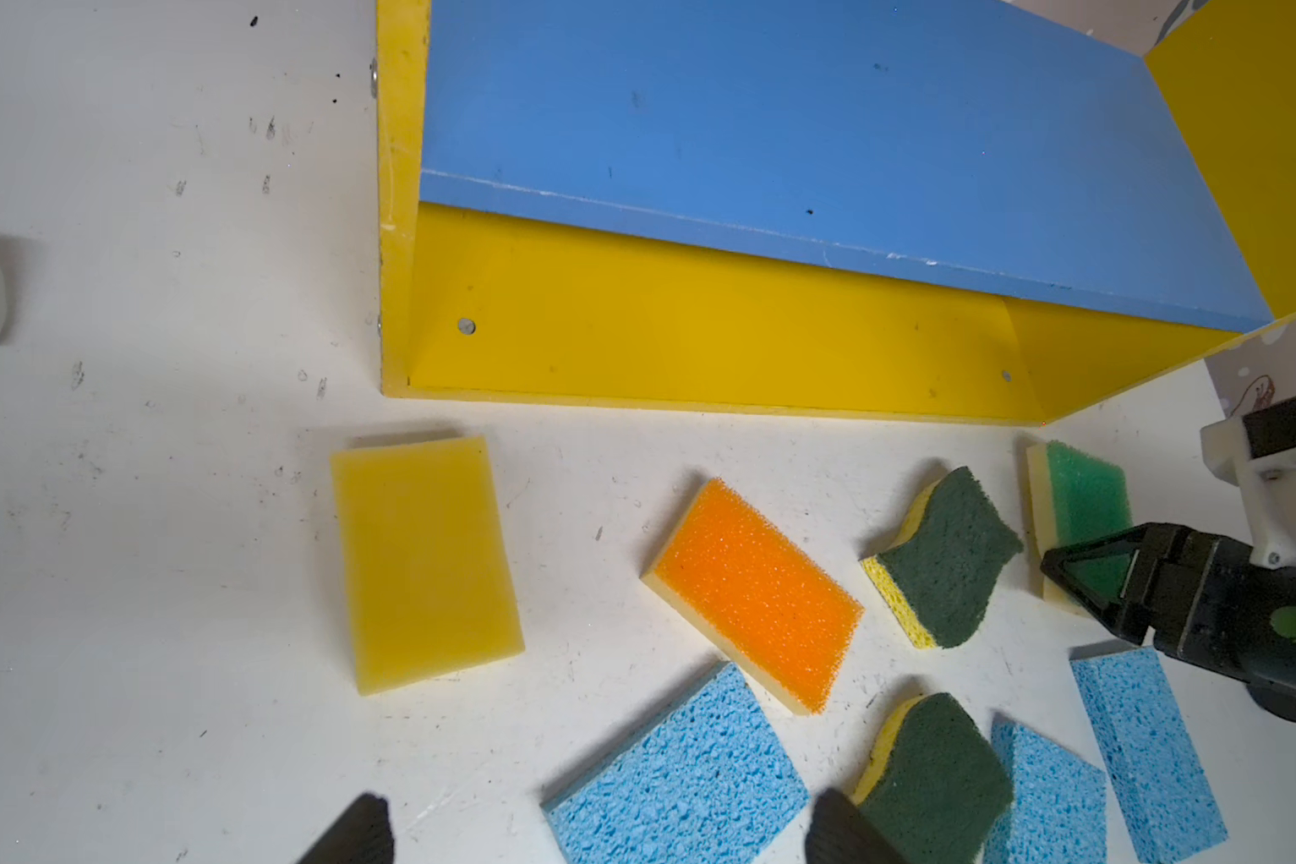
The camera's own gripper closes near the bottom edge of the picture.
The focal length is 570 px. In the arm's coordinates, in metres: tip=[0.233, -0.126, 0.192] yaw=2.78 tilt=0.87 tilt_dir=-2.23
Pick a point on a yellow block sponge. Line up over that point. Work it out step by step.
Yellow block sponge: at (423, 564)
Going straight down, the gripper lands at: (453, 757)
Offset right in the image ≈ -0.023 m
Offset up in the image ≈ 0.075 m
Image right, in the arm's axes = (cos(yaw), sin(yaw)) = (cos(2.78), sin(2.78)) = (-0.935, 0.354)
Image up, in the arm's axes = (-sin(yaw), cos(yaw)) = (-0.354, -0.935)
Move = offset right × image right + offset up × image up = -0.023 × (-0.935, 0.354) + 0.075 × (-0.354, -0.935) = (-0.005, -0.078) m
Goal = tip + move = (0.233, -0.126) + (-0.005, -0.078) = (0.228, -0.204) m
Length of the move = √((-0.005)² + (-0.078)²) = 0.078 m
Lined up already (within 0.02 m)? 0.078 ≥ 0.02, so no
